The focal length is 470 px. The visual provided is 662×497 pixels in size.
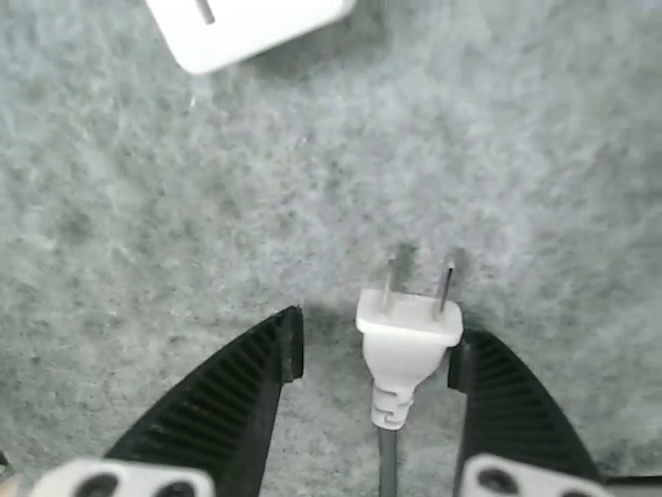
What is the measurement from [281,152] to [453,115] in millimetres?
37

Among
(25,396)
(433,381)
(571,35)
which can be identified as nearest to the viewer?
(571,35)

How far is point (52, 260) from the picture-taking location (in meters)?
0.125

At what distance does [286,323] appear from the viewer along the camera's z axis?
0.113 meters

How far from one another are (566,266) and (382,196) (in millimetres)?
45

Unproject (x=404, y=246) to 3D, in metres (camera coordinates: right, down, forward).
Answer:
(0.015, 0.000, 0.110)

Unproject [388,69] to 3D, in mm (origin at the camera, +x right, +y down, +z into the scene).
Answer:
(9, -35, 91)

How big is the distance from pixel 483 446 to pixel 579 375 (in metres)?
0.054

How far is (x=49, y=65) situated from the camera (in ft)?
0.327

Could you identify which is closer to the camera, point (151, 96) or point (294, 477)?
point (151, 96)

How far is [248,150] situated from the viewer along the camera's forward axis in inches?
4.07

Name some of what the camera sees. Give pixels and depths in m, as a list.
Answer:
- grey worktop [155, 208]: 0.114 m

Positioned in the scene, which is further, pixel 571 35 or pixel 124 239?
pixel 124 239

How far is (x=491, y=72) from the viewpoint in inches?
3.52

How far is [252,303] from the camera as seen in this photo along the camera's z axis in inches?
4.89

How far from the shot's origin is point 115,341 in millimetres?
137

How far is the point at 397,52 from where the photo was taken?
3.53 inches

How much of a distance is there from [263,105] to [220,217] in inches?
1.17
